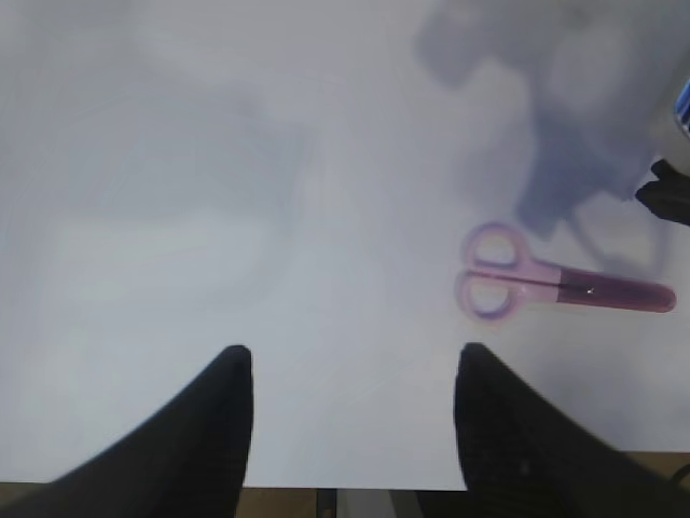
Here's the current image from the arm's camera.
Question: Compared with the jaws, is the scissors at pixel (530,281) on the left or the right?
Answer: right

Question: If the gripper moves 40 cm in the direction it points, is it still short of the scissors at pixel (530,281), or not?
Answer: Nope

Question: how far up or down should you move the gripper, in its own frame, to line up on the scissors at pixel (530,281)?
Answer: Down: 5.3 cm

